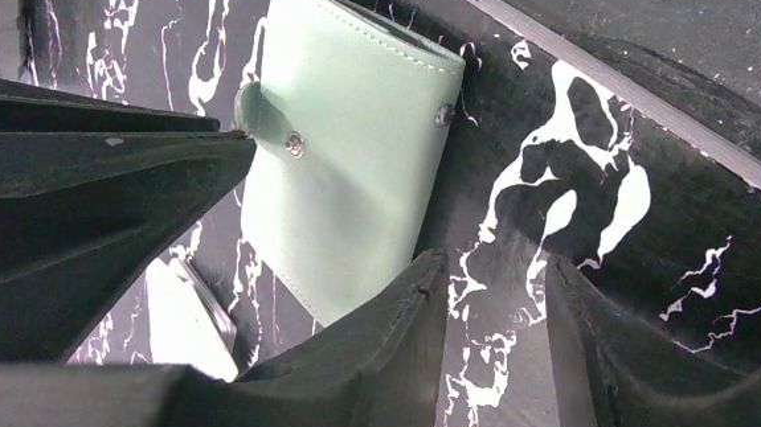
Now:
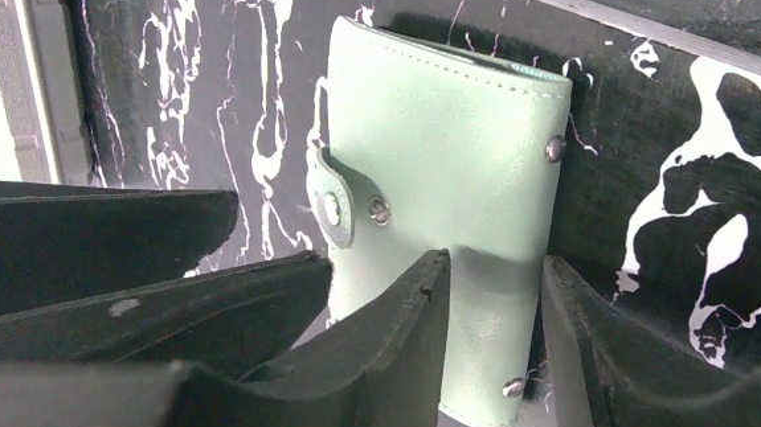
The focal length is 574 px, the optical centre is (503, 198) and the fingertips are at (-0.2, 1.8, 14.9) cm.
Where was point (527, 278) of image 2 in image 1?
[407, 219]
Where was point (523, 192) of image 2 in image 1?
[416, 149]
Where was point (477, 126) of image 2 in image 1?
[385, 86]
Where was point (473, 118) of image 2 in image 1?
[383, 79]
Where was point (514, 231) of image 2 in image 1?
[407, 181]
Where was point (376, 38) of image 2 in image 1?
out of view
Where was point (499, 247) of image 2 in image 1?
[393, 193]
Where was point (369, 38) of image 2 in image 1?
out of view
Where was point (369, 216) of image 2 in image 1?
[286, 148]
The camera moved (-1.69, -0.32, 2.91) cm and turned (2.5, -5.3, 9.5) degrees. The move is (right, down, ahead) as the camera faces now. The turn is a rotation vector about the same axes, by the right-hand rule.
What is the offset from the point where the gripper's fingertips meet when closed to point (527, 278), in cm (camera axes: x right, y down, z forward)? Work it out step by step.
In image 1: (407, 219)
Lens distortion: small
With the camera's turn undone = (407, 219) rotated by (-2.5, 5.3, -9.5) degrees = (467, 255)
Disparity in x = 467 - 527 = -60 px
Pixels from centre = 467 - 503 = -36 px
Depth = (focal length · move right - pixels from centre · move ahead) / disparity = (574 · (-1.69) - (-36) · 2.91) / (-60) = (-970.06 - (-104.76)) / (-60) = -865.3 / (-60) = 14.4 cm
Right of the camera = (x - centre x) · depth / focal length = (527 - 503) · 14.4 / 574 = 0.6 cm
Down from the camera = (y - centre y) · depth / focal length = (278 - 198) · 14.4 / 574 = 2.0 cm
Offset = (right, down, depth) - fingertips = (0.6, 2.0, 14.4) - (-0.2, 1.8, 14.9) = (0.8, 0.2, -0.5) cm
Between the fingers? yes
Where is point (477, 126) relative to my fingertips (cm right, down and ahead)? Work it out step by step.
In image 1: (385, 86)
Lens distortion: small
With the camera's turn undone = (385, 86) rotated by (-2.5, 5.3, -9.5) degrees = (425, 129)
Disparity in x = 425 - 477 = -52 px
Pixels from centre = 425 - 503 = -78 px
Depth = (focal length · move right - pixels from centre · move ahead) / disparity = (574 · (-1.69) - (-78) · 2.91) / (-52) = (-970.06 - (-226.98)) / (-52) = -743.08 / (-52) = 14.3 cm
Right of the camera = (x - centre x) · depth / focal length = (477 - 503) · 14.3 / 574 = -0.6 cm
Down from the camera = (y - centre y) · depth / focal length = (126 - 198) · 14.3 / 574 = -1.8 cm
Offset = (right, down, depth) - fingertips = (-0.6, -1.8, 14.3) - (-0.2, 1.8, 14.9) = (-0.4, -3.6, -0.6) cm
Between the fingers? no
